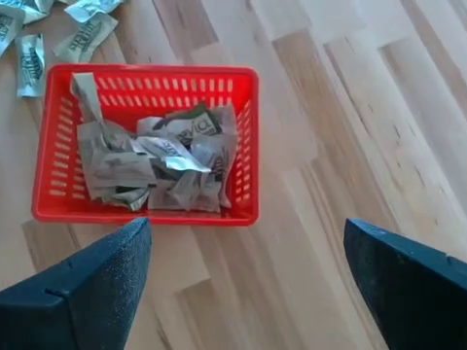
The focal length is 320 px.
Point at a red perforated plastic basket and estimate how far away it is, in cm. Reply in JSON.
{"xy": [144, 91], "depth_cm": 25.4}
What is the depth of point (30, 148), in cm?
27.6
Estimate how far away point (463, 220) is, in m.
0.27
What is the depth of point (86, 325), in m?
0.07
